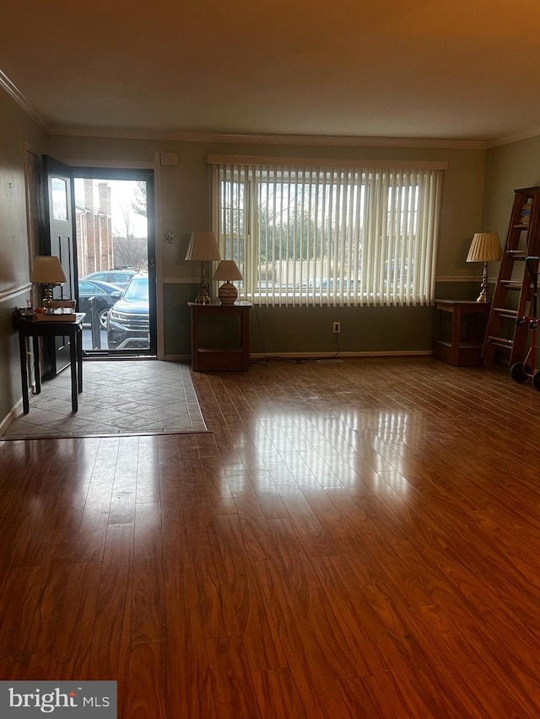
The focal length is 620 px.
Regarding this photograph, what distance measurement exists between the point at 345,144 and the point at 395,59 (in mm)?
2849

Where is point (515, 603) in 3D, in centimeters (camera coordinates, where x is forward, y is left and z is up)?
(218, -86, -86)

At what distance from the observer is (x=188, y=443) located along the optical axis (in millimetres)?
3945

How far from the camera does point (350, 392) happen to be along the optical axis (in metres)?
5.43

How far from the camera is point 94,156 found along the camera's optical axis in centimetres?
643

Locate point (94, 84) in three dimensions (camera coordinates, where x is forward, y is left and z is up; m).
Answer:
(4.64, 1.32, 2.06)

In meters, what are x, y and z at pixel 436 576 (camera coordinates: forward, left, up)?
(2.36, -0.63, -0.83)

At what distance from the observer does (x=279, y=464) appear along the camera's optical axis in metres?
3.58

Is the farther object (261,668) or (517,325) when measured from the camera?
(517,325)

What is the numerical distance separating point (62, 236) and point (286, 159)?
8.14 feet

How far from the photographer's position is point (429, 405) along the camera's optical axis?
5.01 metres

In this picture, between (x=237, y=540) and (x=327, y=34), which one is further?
(x=327, y=34)

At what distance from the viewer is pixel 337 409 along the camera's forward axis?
15.9 feet

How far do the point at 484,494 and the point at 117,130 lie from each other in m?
5.15

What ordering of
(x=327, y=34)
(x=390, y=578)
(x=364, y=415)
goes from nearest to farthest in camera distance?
(x=390, y=578) < (x=327, y=34) < (x=364, y=415)

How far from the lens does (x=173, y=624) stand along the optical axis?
2.04 metres

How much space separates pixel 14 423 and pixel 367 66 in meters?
3.42

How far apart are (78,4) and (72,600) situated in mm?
2846

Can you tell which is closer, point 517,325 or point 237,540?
point 237,540

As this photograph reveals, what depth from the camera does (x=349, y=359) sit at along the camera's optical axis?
7.10m

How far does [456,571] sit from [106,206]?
5.70 m

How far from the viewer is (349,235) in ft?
22.8

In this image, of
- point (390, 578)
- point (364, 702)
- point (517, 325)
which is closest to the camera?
point (364, 702)
